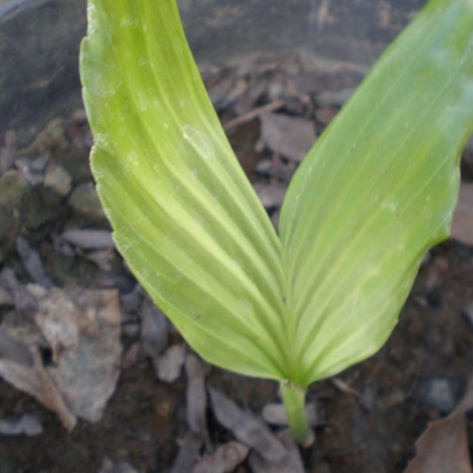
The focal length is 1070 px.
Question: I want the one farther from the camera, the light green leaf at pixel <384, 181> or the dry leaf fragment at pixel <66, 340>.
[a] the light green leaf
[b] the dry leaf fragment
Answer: [b] the dry leaf fragment

